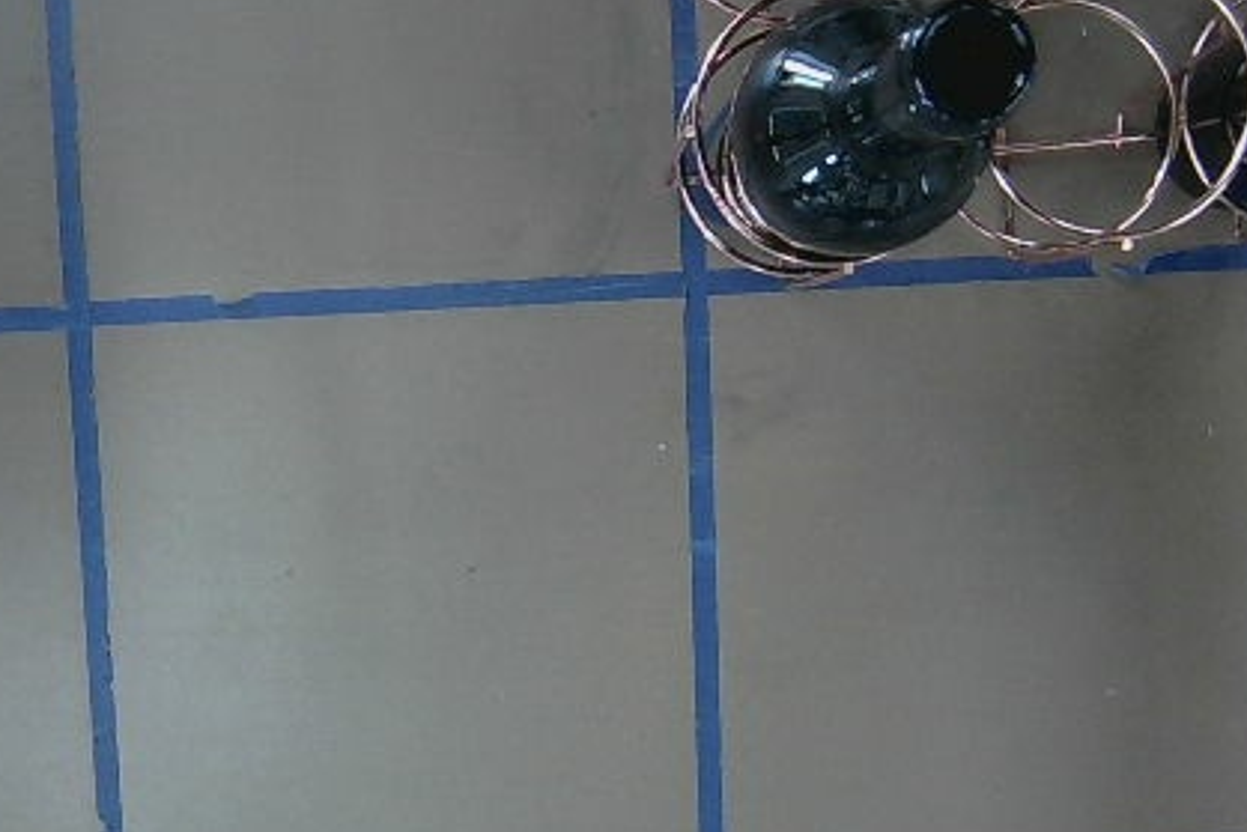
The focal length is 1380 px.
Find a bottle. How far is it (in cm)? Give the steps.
Position in the image: (836, 76)
Edges: (759, 51), (980, 170)
Apparent span = sqrt((980 - 759)**2 + (170 - 51)**2) = 251 px
Physical span ~ 6.9 cm
Depth = focal length * physical span / apparent span = 1380 * 6.9 / 251 = 37.9 cm
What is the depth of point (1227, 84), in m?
0.458
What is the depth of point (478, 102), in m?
0.537
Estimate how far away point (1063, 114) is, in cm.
53.0
